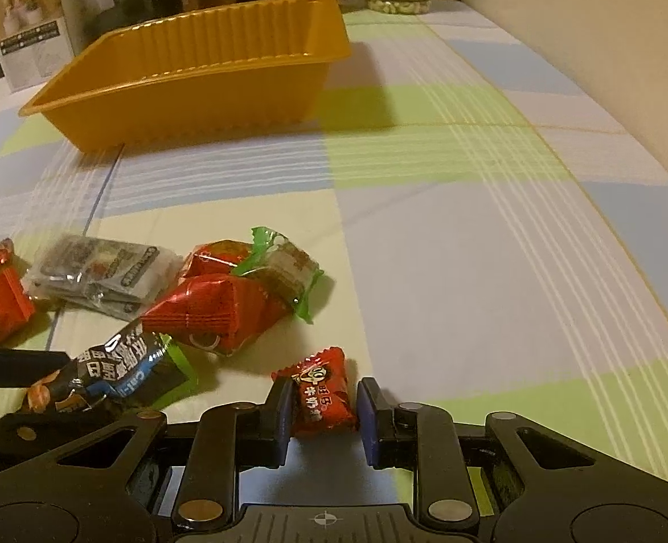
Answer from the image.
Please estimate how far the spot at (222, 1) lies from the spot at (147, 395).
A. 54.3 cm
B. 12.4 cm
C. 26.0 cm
A

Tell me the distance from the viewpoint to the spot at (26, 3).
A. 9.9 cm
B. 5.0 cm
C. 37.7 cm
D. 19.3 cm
C

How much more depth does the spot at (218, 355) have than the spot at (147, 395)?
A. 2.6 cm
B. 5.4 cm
A

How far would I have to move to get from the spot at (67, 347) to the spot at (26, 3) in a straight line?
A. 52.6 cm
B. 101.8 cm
A

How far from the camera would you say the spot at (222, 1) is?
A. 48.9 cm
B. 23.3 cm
A

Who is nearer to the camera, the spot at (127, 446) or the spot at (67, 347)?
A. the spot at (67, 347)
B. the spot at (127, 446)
B

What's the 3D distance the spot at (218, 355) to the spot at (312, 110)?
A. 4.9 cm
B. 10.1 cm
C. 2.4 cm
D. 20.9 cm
D

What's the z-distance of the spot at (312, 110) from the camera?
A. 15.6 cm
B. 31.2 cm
B

